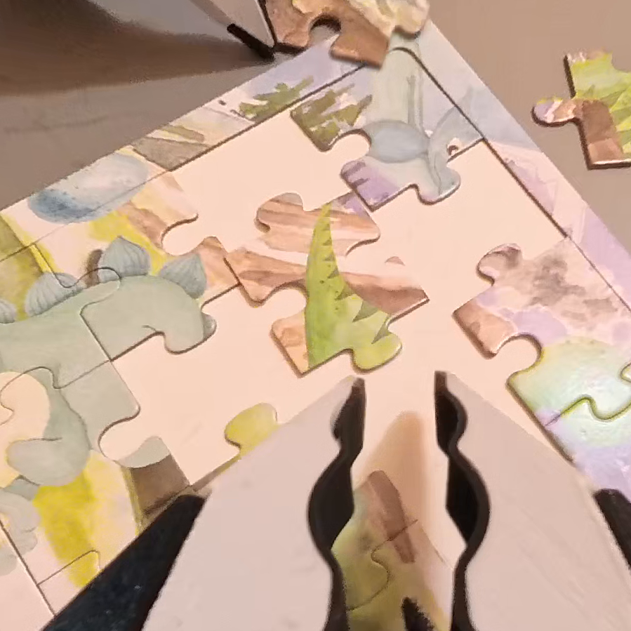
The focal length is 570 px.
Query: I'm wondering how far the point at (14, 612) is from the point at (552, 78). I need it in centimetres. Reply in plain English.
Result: Measured point to point, the point at (552, 78) and the point at (14, 612) are 23.7 cm apart.
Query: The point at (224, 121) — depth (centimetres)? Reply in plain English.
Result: The distance from the camera to the point at (224, 121) is 21.2 cm.
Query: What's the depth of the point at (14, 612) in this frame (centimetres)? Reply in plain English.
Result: From the look of it, the point at (14, 612) is 15.1 cm from the camera.
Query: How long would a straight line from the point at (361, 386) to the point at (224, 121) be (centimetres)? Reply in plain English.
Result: The Euclidean distance from the point at (361, 386) to the point at (224, 121) measures 11.7 cm.
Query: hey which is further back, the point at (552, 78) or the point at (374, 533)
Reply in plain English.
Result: Depth comparison of the point at (552, 78) and the point at (374, 533): the farther is the point at (552, 78).
